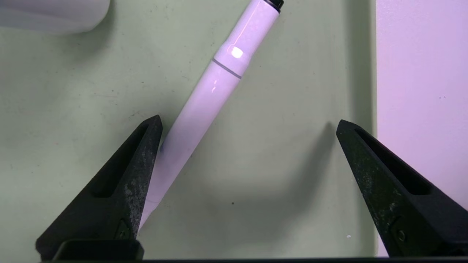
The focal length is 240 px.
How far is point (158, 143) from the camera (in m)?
0.120
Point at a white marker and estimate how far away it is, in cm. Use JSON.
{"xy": [215, 84], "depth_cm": 10.7}
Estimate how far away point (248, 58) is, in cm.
10.5
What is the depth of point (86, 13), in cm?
8.8
